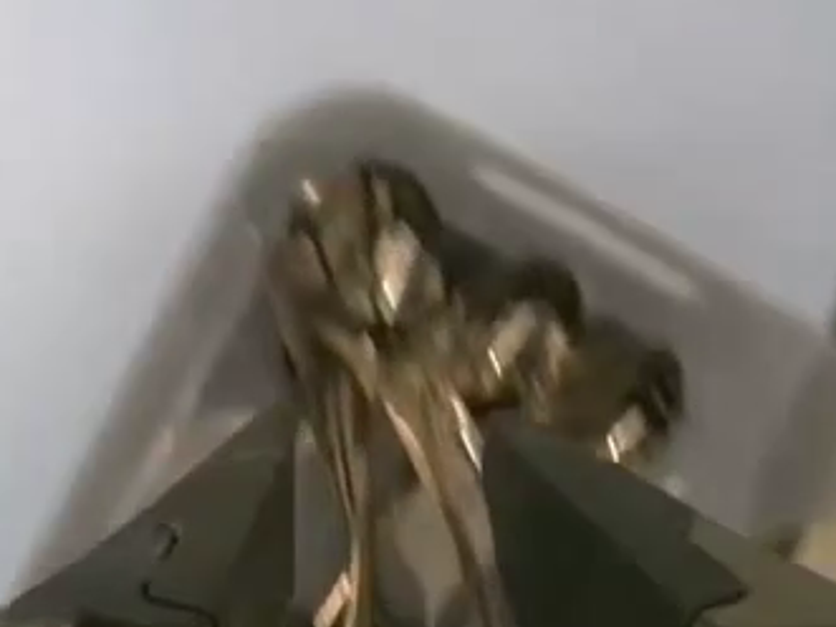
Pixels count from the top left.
How far ahead of the fingertips is the tray near (167, 383), measured along the gripper's pointing direction? Roughly is fine.

12 cm

To grab the tray near (167, 383), do I steer left or right?

Left

